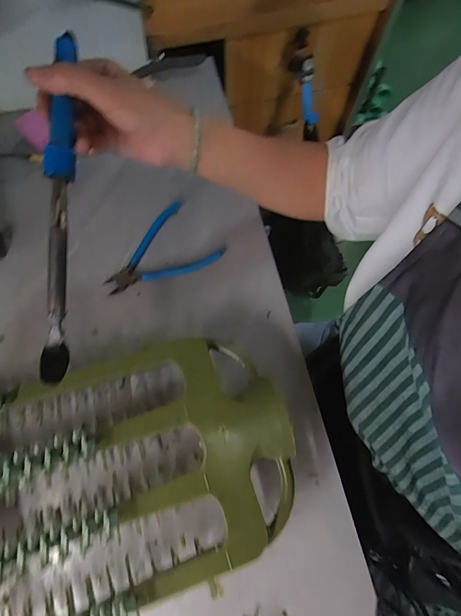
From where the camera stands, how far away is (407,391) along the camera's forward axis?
33.7 centimetres

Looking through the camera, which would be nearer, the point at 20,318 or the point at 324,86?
the point at 20,318

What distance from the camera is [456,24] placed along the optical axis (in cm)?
113.6

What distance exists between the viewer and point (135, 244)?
0.52m

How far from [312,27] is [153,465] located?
762 mm

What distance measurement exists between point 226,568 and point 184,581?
0.04 meters

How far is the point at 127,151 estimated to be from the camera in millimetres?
331

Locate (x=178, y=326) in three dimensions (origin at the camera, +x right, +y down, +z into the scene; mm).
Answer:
(-65, 23, 424)

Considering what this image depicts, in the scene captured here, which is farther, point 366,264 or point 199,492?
point 366,264

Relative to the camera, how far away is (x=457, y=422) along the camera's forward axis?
0.23m

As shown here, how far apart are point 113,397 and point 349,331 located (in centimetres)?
27.1

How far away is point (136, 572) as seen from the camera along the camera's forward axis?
0.33 meters

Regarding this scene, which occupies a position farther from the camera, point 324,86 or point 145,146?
point 324,86

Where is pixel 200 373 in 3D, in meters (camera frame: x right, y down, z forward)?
(-0.030, 0.066, 0.340)

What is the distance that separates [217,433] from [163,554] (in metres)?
0.14

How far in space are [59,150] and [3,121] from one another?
1.128 feet

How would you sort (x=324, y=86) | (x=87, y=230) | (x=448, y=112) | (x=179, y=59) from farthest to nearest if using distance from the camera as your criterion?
(x=324, y=86) > (x=179, y=59) > (x=87, y=230) > (x=448, y=112)

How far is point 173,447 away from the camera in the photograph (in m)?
0.37

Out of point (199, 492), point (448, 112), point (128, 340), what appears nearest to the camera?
point (448, 112)

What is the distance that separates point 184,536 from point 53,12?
98.4 centimetres

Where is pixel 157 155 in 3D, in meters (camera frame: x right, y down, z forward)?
(-0.072, -0.151, 0.334)

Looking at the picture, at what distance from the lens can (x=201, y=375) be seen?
339 mm

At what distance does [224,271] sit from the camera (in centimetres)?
43.3
